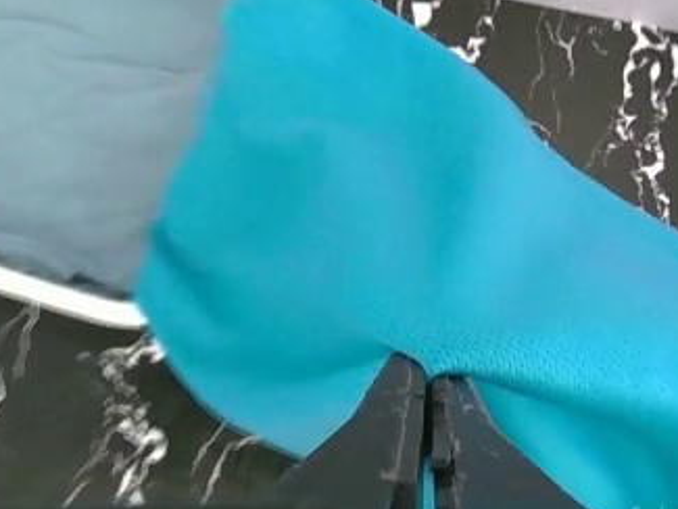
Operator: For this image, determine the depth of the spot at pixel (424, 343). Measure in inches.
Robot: Depth: 5.7 in.
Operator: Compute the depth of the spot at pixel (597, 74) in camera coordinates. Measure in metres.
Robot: Roughly 0.535 m.
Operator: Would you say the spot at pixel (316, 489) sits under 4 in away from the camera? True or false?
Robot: True.
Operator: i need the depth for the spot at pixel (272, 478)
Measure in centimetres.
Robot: 46.8 cm from the camera.
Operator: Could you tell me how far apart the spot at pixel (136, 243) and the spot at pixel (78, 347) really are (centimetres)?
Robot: Around 7.5 cm.
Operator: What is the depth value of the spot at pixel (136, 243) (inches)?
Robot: Roughly 18.7 in from the viewpoint.
